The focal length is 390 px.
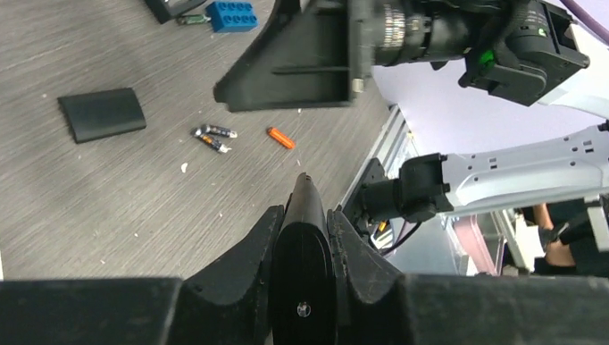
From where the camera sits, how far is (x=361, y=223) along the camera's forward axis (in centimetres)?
60.5

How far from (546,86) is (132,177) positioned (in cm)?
35.9

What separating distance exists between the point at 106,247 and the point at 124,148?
8.6 centimetres

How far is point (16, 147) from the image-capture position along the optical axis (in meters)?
0.277

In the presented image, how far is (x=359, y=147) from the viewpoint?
68.1 cm

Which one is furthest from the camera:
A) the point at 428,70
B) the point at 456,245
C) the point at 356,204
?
the point at 456,245

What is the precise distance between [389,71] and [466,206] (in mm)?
378

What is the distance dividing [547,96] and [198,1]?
1.190ft

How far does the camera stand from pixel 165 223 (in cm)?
35.7

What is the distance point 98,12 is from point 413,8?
27.8 cm

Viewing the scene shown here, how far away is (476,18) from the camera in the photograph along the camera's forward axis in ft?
0.936

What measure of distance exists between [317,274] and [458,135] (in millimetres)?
814

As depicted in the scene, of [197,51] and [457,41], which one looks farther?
[197,51]

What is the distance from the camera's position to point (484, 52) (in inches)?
11.42

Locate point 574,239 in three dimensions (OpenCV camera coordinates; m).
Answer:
(1.027, 0.256, 1.443)

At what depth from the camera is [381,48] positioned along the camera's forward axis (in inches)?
10.83

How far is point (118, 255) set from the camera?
0.317 m

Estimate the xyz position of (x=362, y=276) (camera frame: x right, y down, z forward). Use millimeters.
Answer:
(12, 21, 78)

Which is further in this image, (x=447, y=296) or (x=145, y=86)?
(x=145, y=86)

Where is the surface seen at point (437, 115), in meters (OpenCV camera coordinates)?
(0.287, -0.123, 0.826)

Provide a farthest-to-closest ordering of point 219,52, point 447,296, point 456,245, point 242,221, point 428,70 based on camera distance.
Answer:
point 456,245, point 428,70, point 219,52, point 242,221, point 447,296

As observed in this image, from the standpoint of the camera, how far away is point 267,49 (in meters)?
0.233
